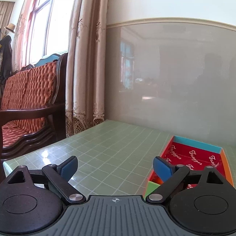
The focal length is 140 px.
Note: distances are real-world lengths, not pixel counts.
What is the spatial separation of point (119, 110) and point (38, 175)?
644mm

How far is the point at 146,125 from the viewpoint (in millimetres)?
650

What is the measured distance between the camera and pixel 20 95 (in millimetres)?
973

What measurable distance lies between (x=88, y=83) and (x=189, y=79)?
0.480m

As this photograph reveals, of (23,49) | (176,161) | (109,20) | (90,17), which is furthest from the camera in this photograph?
(23,49)

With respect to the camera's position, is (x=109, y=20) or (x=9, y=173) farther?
(x=109, y=20)

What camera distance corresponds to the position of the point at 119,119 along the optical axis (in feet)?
2.366

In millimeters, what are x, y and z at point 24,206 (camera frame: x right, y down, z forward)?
(-44, 40, 41)

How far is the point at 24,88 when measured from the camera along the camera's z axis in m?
0.953

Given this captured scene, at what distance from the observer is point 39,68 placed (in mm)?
839

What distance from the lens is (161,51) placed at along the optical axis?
543 millimetres

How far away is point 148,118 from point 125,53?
13.74 inches

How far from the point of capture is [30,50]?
4.493 ft

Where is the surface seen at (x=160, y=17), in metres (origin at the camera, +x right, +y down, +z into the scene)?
(0.203, -0.490, 0.498)

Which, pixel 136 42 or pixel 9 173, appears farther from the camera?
pixel 136 42

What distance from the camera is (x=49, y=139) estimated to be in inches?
27.18

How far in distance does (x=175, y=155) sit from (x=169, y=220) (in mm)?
370
